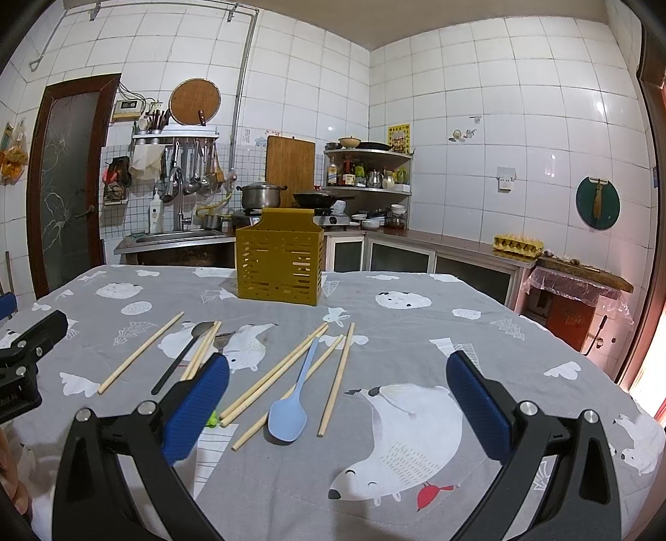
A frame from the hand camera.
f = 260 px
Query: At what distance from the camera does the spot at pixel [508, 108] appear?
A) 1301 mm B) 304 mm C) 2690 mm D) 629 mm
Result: A
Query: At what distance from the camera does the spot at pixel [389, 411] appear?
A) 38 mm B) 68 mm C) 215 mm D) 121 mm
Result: C
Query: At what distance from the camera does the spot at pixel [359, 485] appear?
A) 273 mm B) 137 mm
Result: B
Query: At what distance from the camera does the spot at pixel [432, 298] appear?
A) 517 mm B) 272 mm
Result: A
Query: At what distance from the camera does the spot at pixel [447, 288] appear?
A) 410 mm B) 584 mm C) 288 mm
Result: B
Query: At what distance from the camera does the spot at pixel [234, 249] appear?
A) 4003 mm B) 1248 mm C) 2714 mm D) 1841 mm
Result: B
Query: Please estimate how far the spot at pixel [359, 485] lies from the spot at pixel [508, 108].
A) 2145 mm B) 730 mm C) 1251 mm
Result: A
